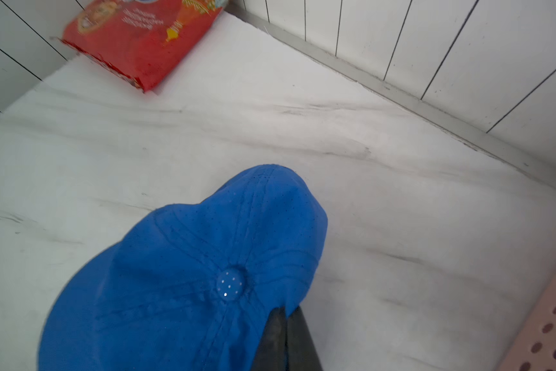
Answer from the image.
### State the lateral offset of the baseball cap at (159, 314) with respect to the gripper tips. Round it.
left by 6 centimetres

### Depth of the baseball cap at (159, 314) from the viewer? Round it.
~10 centimetres

